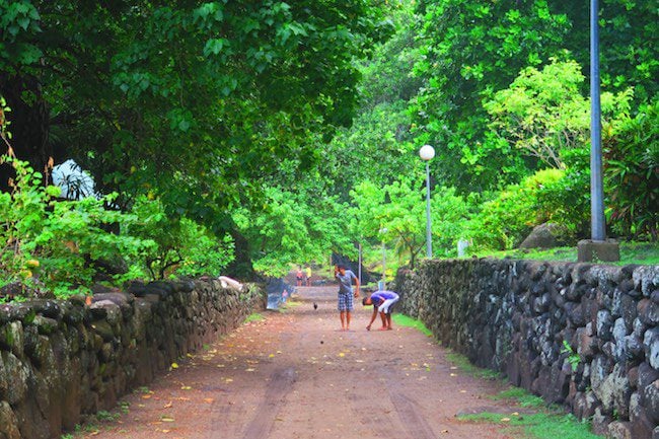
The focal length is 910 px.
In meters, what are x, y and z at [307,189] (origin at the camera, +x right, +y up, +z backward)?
(-0.75, 1.04, -30.95)

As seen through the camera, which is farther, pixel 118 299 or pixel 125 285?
pixel 125 285

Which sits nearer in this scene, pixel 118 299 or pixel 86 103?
pixel 118 299

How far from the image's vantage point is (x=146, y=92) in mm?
10953

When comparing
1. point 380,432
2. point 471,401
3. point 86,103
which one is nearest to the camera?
point 380,432

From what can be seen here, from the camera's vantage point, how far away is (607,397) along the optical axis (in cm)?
741

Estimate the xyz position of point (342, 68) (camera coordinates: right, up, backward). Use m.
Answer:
(0.16, 1.93, -11.54)

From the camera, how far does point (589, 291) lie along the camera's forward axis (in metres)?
8.20

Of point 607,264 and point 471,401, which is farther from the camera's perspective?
point 471,401

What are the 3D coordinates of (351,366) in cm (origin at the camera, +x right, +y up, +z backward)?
(33, -224, -1380)

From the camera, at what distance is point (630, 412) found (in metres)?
6.84

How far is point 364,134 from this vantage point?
25.0m

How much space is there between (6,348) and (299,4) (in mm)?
5741

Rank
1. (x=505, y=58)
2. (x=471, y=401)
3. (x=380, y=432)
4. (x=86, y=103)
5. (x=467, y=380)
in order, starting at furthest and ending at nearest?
(x=505, y=58) > (x=86, y=103) > (x=467, y=380) > (x=471, y=401) > (x=380, y=432)

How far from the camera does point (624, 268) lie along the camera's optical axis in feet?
23.5

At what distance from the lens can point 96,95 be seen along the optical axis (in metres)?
12.4

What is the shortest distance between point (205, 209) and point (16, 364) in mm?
5212

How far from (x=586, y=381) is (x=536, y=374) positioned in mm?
1798

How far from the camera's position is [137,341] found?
35.8ft

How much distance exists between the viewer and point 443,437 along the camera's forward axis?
7.95m

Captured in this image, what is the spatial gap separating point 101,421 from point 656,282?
515 centimetres

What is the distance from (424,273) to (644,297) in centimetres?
1596

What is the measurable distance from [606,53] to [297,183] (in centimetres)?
911
